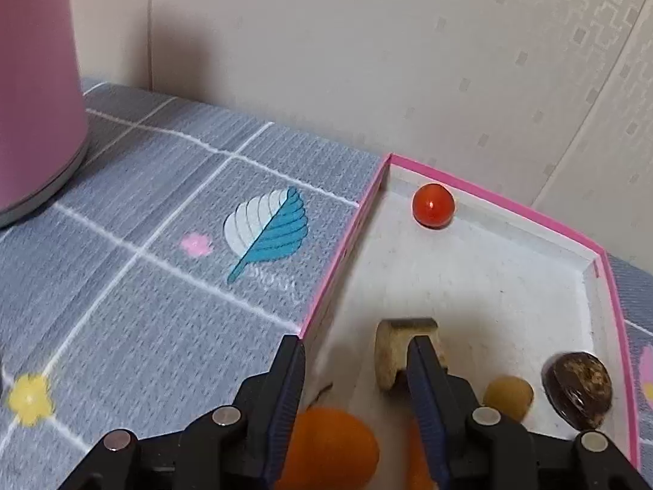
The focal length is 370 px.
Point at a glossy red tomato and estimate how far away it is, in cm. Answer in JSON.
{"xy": [431, 199], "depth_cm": 23.6}
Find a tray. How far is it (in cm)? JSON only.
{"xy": [515, 289], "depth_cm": 22.9}
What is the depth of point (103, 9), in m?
0.25
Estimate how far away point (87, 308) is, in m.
0.15
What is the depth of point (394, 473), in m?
0.14
